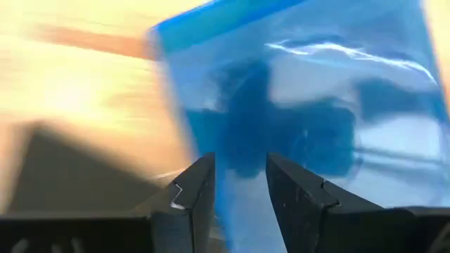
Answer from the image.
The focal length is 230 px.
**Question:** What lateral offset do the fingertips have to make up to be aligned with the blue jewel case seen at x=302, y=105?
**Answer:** 3.5cm to the right.

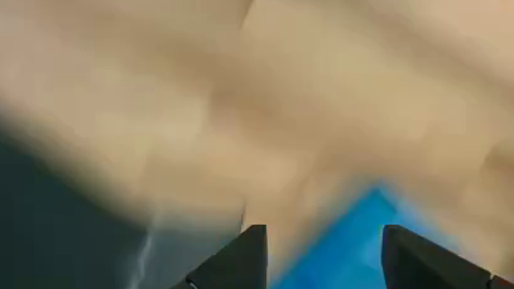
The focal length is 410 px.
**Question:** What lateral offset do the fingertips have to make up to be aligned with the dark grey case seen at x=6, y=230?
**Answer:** 18.5cm to the left.

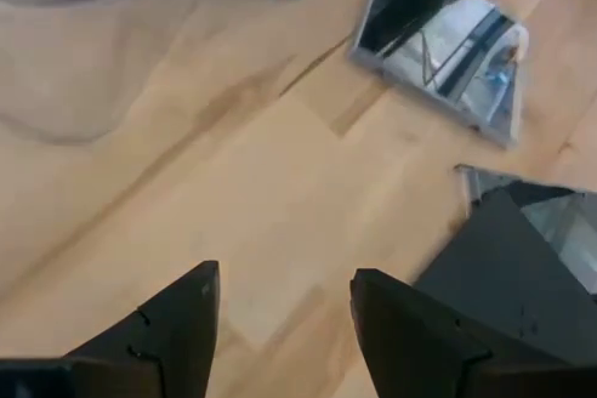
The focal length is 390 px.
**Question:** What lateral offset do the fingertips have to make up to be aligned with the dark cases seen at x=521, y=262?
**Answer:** 17.7cm to the right.

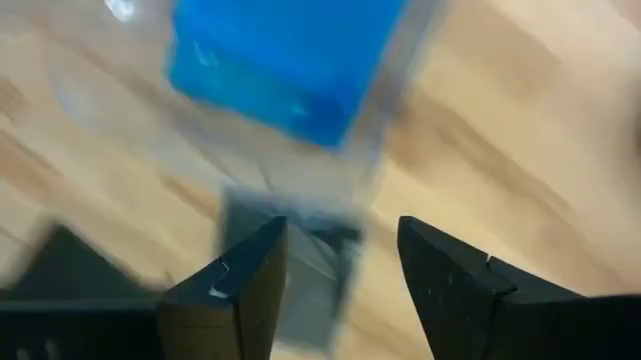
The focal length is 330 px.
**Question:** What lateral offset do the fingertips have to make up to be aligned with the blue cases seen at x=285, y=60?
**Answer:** 3.3cm to the left.

